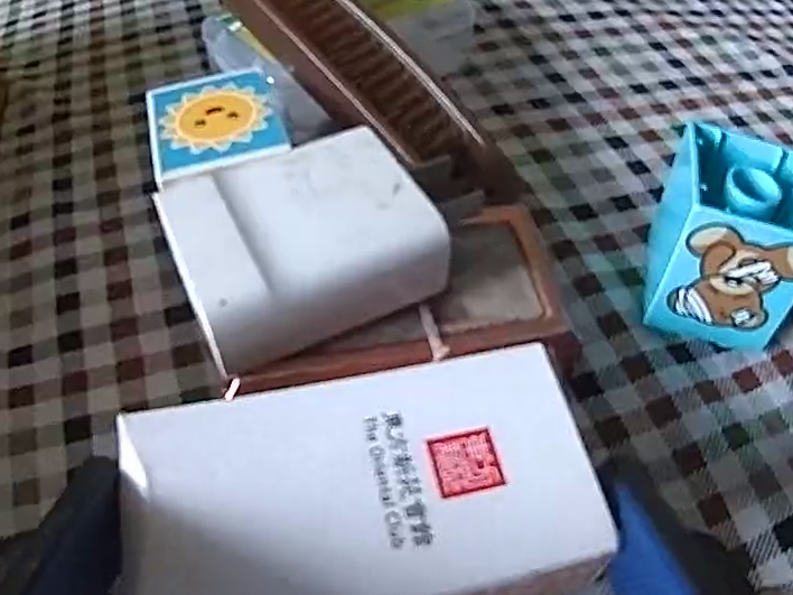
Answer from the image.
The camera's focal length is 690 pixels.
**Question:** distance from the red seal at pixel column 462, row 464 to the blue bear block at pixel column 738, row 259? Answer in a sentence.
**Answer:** Taking depth into account, the red seal at pixel column 462, row 464 and the blue bear block at pixel column 738, row 259 are 7.2 cm apart.

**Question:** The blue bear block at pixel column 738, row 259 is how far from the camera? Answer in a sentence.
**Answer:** The blue bear block at pixel column 738, row 259 is at a depth of 12.4 cm.

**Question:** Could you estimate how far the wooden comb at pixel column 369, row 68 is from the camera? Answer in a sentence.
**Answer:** From the lens, the wooden comb at pixel column 369, row 68 is about 16.9 cm away.

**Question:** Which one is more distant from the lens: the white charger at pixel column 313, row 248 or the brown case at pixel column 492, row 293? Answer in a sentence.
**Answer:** Comparing the white charger at pixel column 313, row 248 with the brown case at pixel column 492, row 293, the object at greater depth is the brown case.

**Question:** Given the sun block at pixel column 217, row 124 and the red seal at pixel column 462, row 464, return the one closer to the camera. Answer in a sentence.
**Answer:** The nearer to the camera, of the sun block at pixel column 217, row 124 and the red seal at pixel column 462, row 464, is the red seal.

